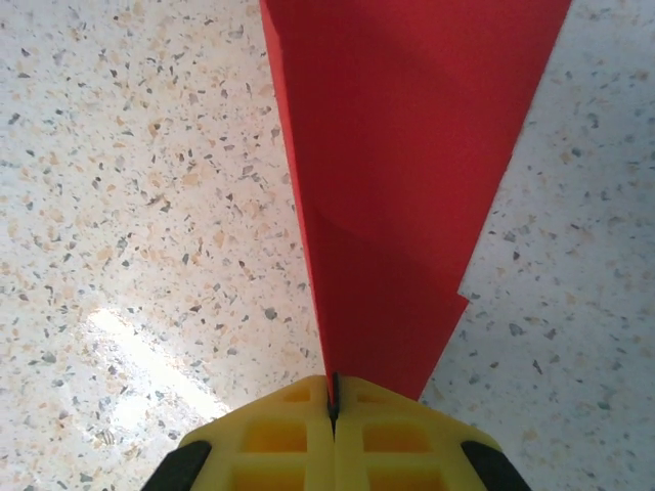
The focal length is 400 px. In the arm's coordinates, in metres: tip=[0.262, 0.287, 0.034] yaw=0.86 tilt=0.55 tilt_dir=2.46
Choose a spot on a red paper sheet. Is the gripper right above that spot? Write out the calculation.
Red paper sheet: pixel (405, 96)
Spot straight below the gripper: (336, 377)
Gap right in the image ≈ 0.022 m
Gap up in the image ≈ 0.082 m
Image right, in the arm's axes = (cos(yaw), sin(yaw)) = (cos(0.86), sin(0.86)) = (0.652, 0.758)
Image up, in the arm's axes = (-sin(yaw), cos(yaw)) = (-0.758, 0.652)
Move = gap right * image right + gap up * image up = 0.022 * (0.652, 0.758) + 0.082 * (-0.758, 0.652) = (-0.048, 0.070) m
New position = tip + move = (0.262, 0.287) + (-0.048, 0.070) = (0.214, 0.357) m
Distance to move = sqrt((-0.048)^2 + 0.070^2) = 0.085 m
Lined up (within 0.02 m)? 0.085 >= 0.02, so no
